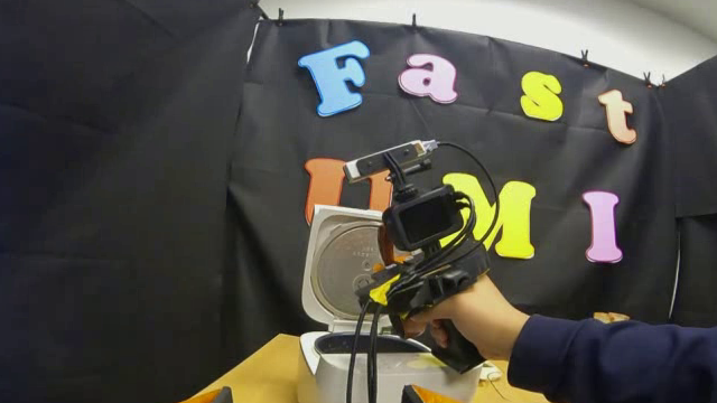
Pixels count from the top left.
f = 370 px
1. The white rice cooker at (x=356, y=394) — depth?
Close to 33.4 cm.
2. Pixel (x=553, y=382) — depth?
Close to 24.2 cm.
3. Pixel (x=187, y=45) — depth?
Close to 87.4 cm.
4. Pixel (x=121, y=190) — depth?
Close to 72.8 cm.
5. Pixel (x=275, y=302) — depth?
Close to 108.4 cm.
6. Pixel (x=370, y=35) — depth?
Close to 128.0 cm.
